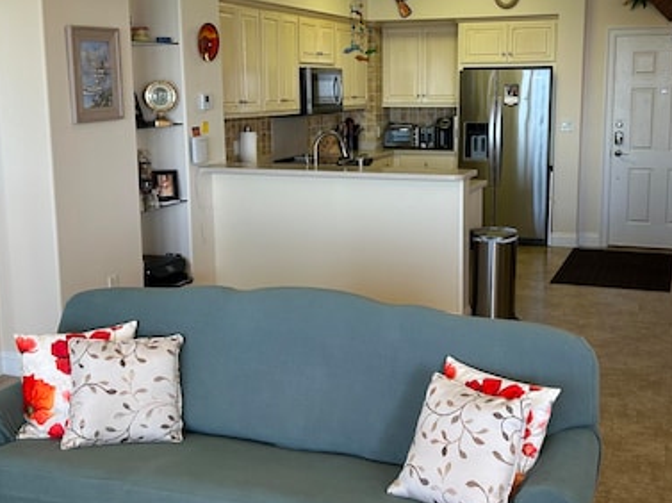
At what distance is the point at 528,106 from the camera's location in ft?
25.2

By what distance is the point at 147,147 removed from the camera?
5540mm

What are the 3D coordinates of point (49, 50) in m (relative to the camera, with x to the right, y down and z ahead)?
(-1.50, -1.05, 4.31)

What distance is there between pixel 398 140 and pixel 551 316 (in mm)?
3495

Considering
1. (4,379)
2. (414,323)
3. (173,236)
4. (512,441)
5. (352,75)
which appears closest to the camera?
(512,441)

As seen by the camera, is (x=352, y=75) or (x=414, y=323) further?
(x=352, y=75)

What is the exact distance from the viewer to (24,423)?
2793mm

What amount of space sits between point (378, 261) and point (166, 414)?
2752mm

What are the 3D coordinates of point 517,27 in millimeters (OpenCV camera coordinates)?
(1757, -2161, 7700)

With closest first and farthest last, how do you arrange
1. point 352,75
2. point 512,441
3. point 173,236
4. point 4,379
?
1. point 512,441
2. point 4,379
3. point 173,236
4. point 352,75

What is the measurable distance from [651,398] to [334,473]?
2328 mm

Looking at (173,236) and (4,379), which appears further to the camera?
(173,236)

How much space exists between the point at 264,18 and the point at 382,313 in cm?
431

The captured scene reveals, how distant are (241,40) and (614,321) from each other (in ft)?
11.1

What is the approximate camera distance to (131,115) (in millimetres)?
4935

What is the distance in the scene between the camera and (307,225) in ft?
18.0

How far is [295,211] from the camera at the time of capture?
5.51m

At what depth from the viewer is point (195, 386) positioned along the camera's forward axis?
282 centimetres

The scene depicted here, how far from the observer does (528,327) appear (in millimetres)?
2495

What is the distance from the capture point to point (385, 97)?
8.59 metres

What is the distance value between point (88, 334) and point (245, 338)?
55 cm

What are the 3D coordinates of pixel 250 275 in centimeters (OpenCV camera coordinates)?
(-60, 17, 578)
